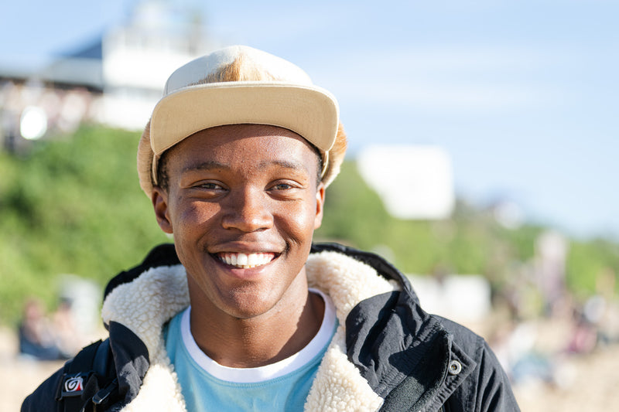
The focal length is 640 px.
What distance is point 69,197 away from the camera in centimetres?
1578

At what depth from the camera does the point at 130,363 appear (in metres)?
1.98

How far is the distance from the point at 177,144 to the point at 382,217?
25319 millimetres

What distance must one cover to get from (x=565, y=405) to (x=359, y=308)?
979cm

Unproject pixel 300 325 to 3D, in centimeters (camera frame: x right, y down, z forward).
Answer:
(-3, 39, 207)

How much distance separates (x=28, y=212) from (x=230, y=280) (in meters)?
15.4

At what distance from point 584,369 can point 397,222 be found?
595 inches

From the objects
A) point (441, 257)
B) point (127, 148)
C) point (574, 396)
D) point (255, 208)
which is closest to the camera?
point (255, 208)

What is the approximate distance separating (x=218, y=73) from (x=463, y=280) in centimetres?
2628

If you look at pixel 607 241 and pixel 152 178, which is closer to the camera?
pixel 152 178

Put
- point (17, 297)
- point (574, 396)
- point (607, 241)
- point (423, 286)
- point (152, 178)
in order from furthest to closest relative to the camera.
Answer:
point (607, 241), point (423, 286), point (17, 297), point (574, 396), point (152, 178)

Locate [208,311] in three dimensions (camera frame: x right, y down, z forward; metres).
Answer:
(-0.32, 0.34, 2.05)

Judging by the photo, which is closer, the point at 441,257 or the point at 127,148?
the point at 127,148

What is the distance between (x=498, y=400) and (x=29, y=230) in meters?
15.7

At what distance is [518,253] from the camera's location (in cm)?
3766

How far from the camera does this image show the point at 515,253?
1467 inches

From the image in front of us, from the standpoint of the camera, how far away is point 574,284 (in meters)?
34.0

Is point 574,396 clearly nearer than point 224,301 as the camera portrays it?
No

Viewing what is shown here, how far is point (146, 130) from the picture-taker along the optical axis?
209 centimetres

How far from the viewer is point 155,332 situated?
2.10m

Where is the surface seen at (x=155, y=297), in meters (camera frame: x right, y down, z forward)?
(-0.53, 0.32, 2.22)

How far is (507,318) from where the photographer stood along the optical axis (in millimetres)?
20812

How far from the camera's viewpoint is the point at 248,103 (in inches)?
72.1
